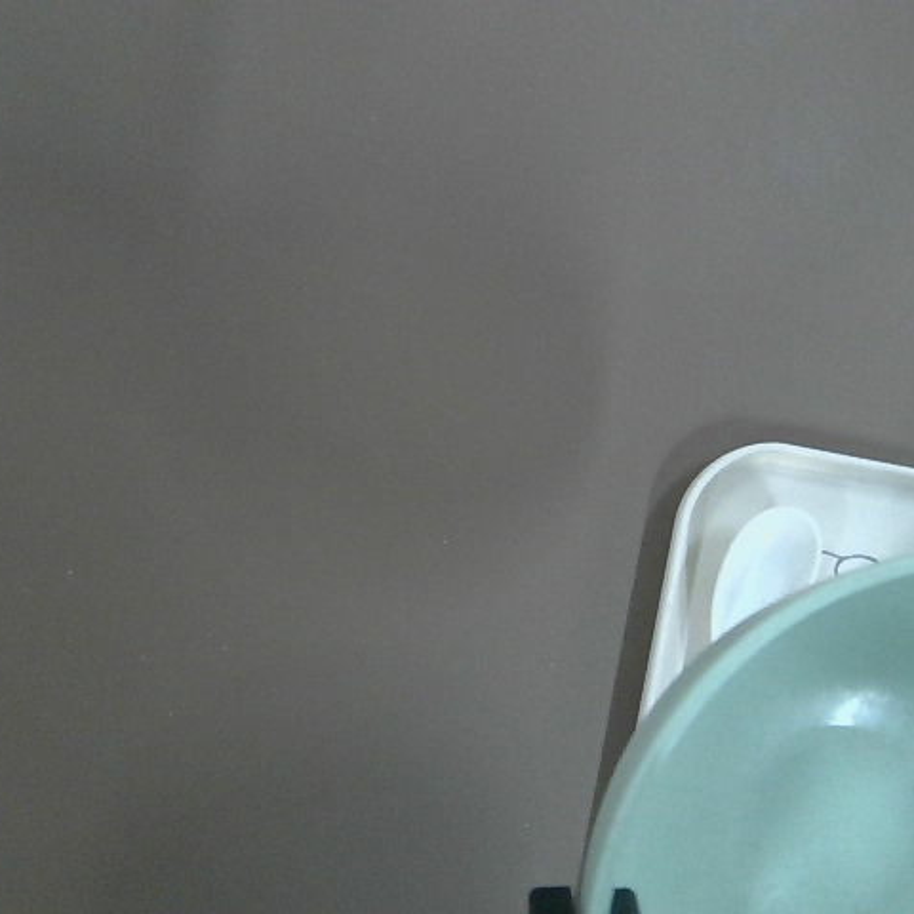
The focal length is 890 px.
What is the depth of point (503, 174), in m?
0.30
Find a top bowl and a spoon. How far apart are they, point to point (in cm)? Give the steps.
Top bowl: at (903, 743), depth: about 19.5 cm
Spoon: at (772, 560), depth: about 31.3 cm
Gap across the image: about 2.7 cm
Depth gap = 31.3 - 19.5 = 11.8 cm
Total distance = sqrt(gap across the image^2 + depth gap^2) = sqrt(2.7^2 + 11.8^2) = 12.1 cm
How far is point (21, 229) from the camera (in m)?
0.28
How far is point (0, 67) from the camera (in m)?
0.27
